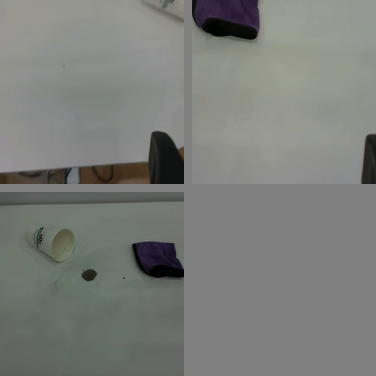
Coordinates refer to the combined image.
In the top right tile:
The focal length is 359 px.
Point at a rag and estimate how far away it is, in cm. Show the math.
Position in the image: (227, 4)
Edge pixels: (192, 2), (257, 8)
Apparent span = √((257 − 192)² + (8 − 2)²) = 65 px
Physical span ≈ 10.7 cm
Distance from the camera = focal length × physical span ÷ apparent span = 359 × 10.7 ÷ 65 = 59.1 cm
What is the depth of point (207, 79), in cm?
52.5
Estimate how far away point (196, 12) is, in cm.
57.0
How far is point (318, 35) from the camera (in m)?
0.564
